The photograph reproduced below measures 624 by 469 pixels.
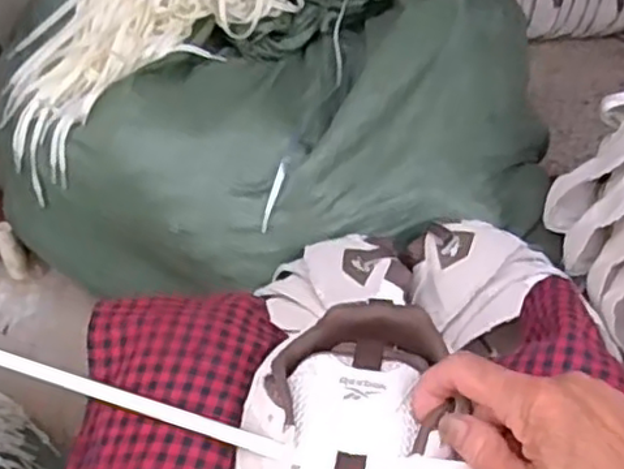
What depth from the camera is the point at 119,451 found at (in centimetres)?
42.1

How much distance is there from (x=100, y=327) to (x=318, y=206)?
38.7 cm

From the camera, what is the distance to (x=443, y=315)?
0.770m

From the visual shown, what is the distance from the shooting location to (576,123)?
4.251ft

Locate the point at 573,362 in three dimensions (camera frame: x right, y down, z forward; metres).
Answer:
(0.143, 0.070, 0.414)

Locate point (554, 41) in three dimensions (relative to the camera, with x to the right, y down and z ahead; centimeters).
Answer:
(46.7, -36.6, 152.7)

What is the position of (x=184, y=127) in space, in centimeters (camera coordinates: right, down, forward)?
(-13.0, -10.9, 85.2)

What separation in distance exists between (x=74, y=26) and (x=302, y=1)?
0.889ft

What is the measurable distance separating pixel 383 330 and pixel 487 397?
0.104m

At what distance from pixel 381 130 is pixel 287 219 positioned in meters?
0.140

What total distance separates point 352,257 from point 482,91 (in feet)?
0.943

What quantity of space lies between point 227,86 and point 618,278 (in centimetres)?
46.5

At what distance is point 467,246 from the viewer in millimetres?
774

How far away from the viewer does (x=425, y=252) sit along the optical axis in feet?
2.579

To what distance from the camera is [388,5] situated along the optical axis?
98.1cm

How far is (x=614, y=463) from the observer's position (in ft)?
1.012

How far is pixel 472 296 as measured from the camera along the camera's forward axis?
0.767 meters

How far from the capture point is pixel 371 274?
0.751m
